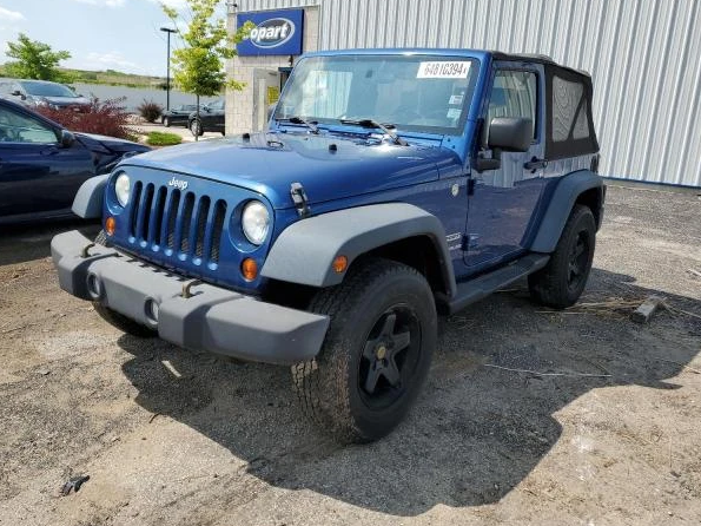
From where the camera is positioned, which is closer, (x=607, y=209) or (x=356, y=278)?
(x=356, y=278)

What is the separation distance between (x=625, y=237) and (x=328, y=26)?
34.9 feet

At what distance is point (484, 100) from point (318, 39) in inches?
535

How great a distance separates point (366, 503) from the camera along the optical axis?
2475 mm

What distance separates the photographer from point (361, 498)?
8.20 ft

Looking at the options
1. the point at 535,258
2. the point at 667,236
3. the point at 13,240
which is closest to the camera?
the point at 535,258

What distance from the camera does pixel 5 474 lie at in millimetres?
2540

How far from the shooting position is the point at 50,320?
13.9 ft

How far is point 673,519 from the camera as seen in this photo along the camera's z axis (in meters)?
2.49

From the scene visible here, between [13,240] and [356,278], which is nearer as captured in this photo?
[356,278]

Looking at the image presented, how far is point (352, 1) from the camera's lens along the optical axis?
15.1 m

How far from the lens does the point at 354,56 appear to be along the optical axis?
398 centimetres

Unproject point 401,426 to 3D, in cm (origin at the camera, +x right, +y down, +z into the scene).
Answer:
(26, 83, 305)

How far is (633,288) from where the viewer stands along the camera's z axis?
18.8 ft

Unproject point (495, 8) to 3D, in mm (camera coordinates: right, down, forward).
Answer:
(3120, -5466, 12823)

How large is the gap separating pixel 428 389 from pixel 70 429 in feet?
6.17

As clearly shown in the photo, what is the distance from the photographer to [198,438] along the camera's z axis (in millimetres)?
2884

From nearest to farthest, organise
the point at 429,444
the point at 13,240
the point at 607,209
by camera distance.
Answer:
the point at 429,444 < the point at 13,240 < the point at 607,209

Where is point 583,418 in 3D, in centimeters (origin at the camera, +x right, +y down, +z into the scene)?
(127, 84, 326)

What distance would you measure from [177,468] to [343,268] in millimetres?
1167

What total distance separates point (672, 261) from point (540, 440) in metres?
4.87

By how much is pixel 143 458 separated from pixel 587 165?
4279 millimetres
